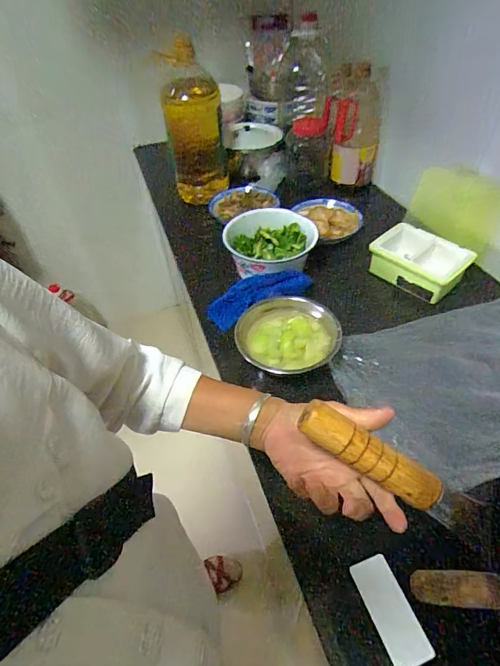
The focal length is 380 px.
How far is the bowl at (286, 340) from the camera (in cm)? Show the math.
Edges: (234, 336), (342, 336)
True size ≈ 18.1 cm
Size in the image = 342 − 234 = 108 px
Depth = focal length × true size / size in the image = 380 × 18.1 / 108 = 63.7 cm
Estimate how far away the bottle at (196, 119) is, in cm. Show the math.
Edges: (182, 33), (203, 204)
True size ≈ 43.2 cm
Size in the image = √((203 − 182)² + (204 − 33)²) = 172 px
Depth = focal length × true size / size in the image = 380 × 43.2 / 172 = 95.4 cm
